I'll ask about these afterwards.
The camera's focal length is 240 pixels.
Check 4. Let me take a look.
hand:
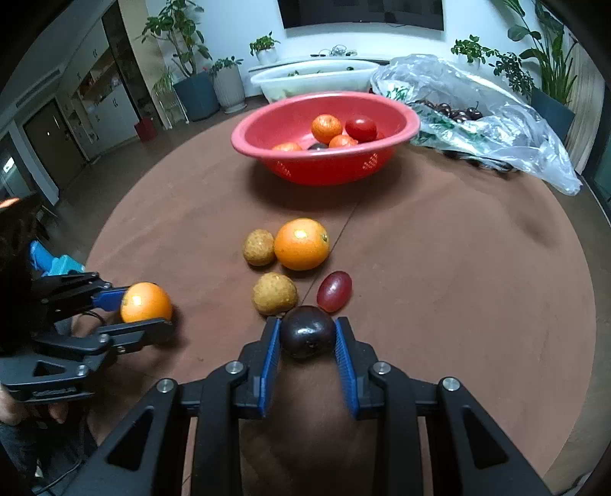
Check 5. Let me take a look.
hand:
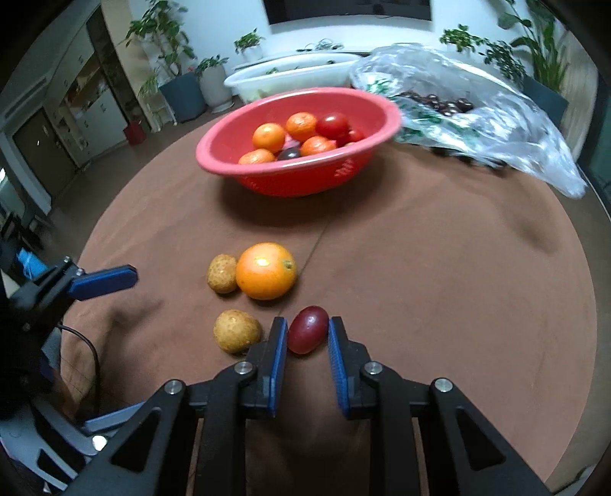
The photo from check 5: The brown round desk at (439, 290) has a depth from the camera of 14 centimeters.
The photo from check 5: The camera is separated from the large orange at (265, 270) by 13 centimeters.
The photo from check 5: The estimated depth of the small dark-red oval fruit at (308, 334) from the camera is 12 centimeters.
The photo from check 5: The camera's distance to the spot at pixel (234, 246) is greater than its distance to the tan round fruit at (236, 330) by 6 centimeters.
